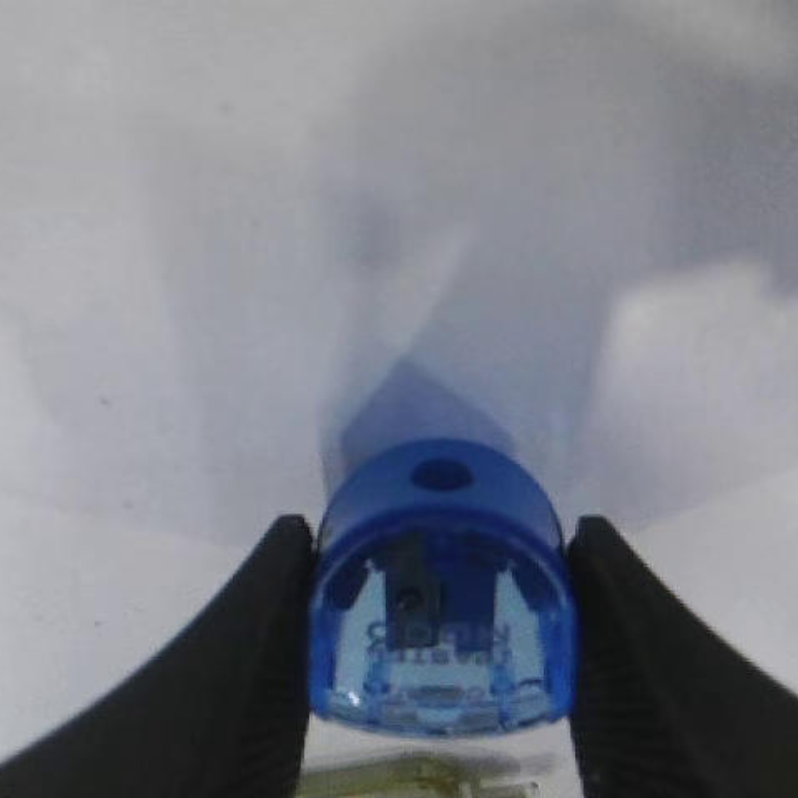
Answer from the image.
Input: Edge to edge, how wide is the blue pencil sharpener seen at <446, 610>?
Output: 31 millimeters.
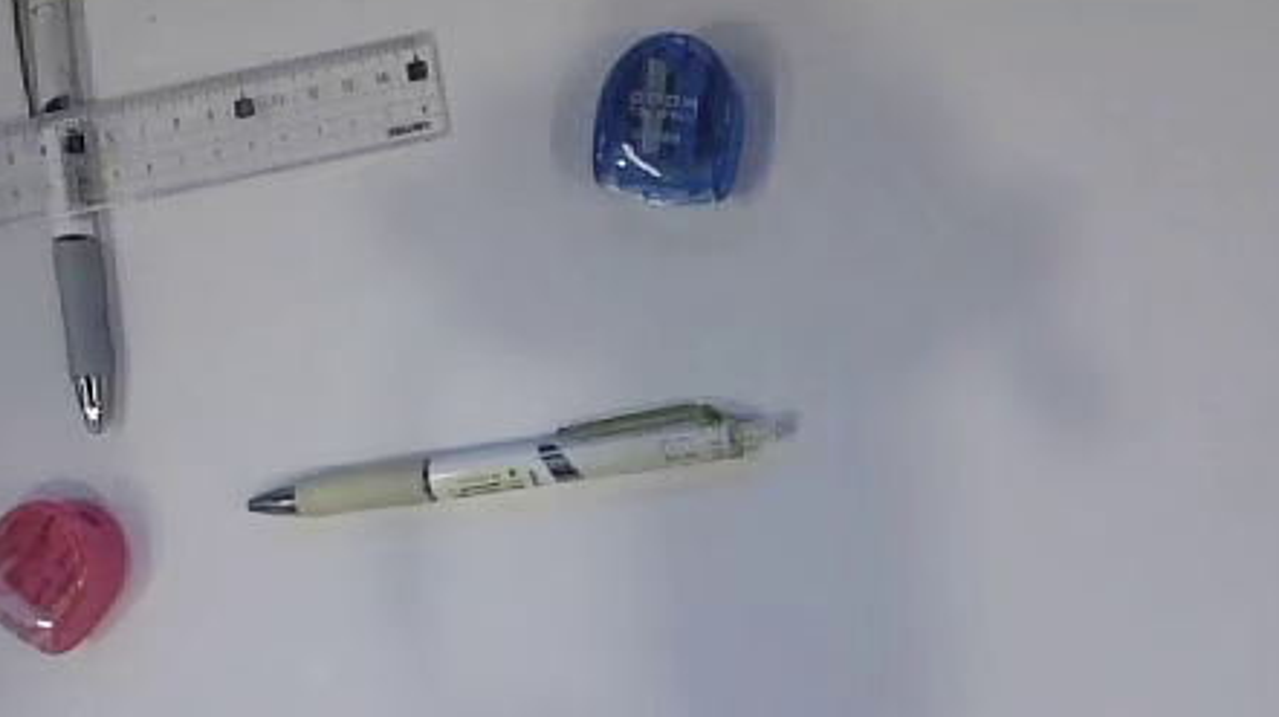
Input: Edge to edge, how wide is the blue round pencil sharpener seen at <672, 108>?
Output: 36 millimeters.
